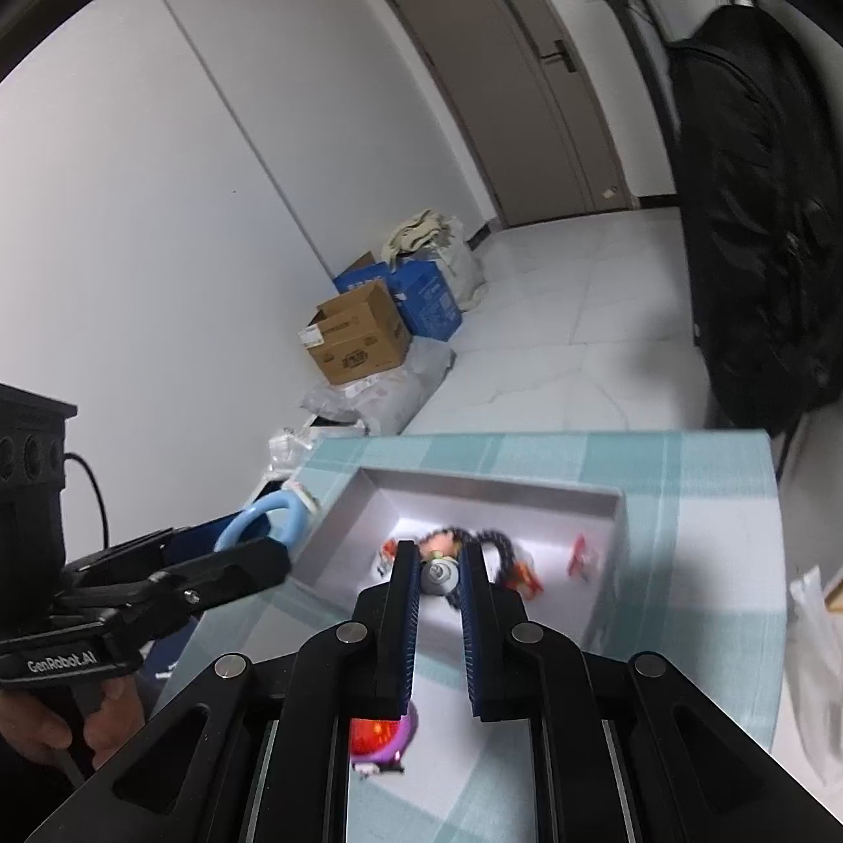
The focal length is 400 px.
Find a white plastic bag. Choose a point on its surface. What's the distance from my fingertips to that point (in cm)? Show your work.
Where the fingertips would meet: pixel (443, 560), depth ≈ 12.9 cm
White plastic bag: pixel (384, 399), depth ≈ 110.4 cm
Ahead = object depth - fingertip depth = 110.4 - 12.9 = 97.5 cm
Right of the fingertips ≈ -15.5 cm
Down from the fingertips ≈ -17.7 cm
Distance = √(ahead² + right² + down²) = √(97.5² + (-15.5)² + (-17.7)²) = 100.3 cm
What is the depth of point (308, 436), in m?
1.13
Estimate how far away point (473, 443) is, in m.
0.35
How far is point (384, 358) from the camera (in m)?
1.15
